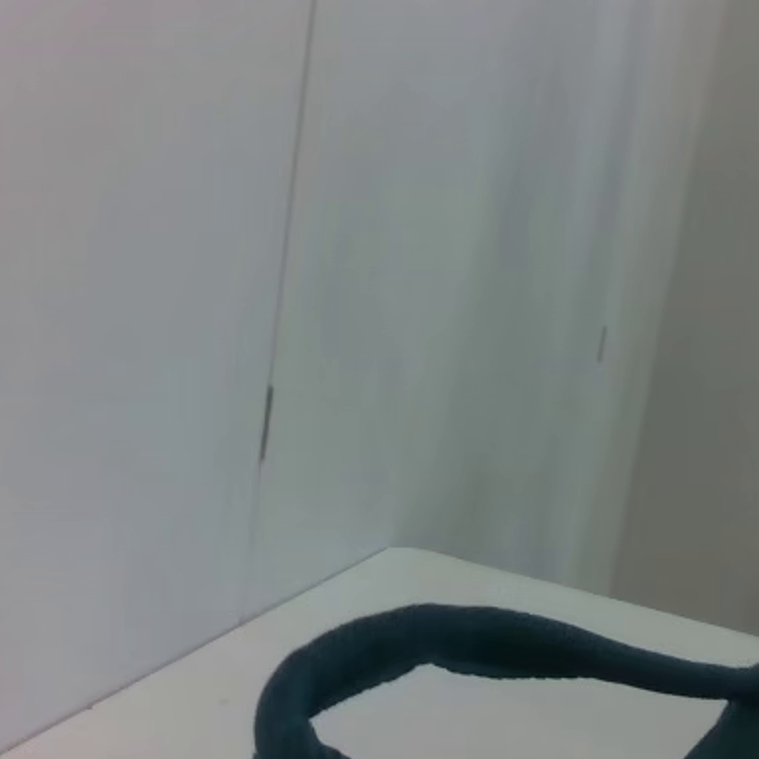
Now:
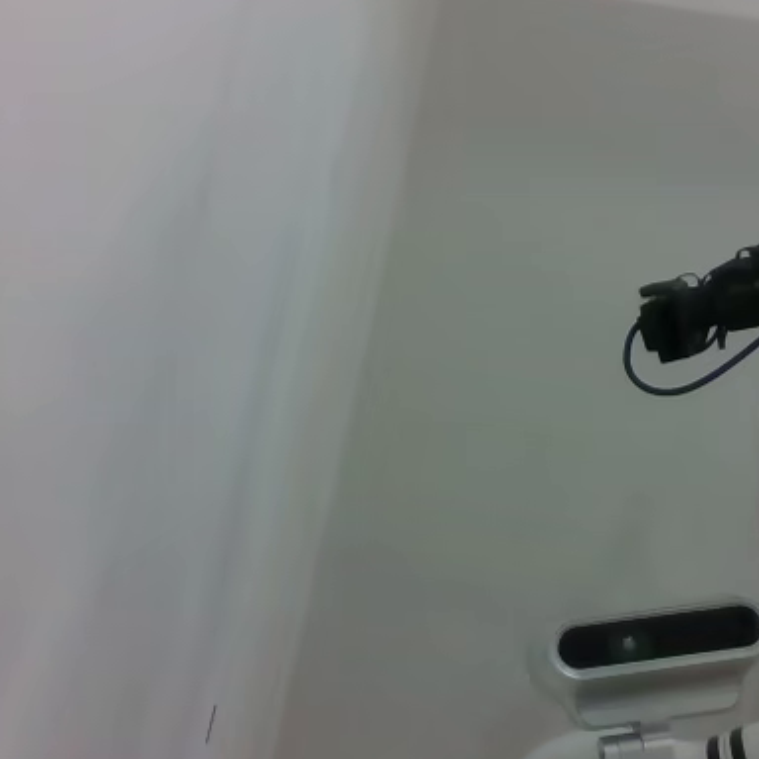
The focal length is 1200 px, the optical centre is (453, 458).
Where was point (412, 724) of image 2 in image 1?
out of view
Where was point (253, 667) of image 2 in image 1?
[638, 289]
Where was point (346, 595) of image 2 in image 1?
[727, 213]
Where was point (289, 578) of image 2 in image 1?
[670, 197]
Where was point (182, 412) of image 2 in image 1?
[575, 18]
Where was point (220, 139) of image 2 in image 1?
out of view
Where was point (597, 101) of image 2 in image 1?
out of view
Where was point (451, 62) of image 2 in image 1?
out of view
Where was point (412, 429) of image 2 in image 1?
out of view
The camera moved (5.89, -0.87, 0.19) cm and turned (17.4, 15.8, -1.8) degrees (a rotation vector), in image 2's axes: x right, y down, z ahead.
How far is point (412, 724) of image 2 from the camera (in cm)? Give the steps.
Same point in image 1: out of view, so can't triangulate
Depth ≈ 173.7 cm
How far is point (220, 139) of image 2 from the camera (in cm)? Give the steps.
Same point in image 1: out of view, so can't triangulate
Depth ≈ 108.1 cm
